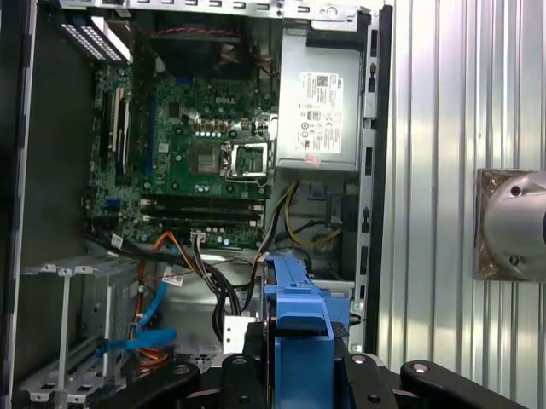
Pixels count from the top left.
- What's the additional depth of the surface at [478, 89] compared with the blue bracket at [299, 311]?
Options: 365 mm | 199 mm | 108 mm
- 365 mm
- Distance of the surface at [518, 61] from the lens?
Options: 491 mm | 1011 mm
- 491 mm
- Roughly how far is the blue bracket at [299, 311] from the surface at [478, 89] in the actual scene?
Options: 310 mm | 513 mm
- 513 mm
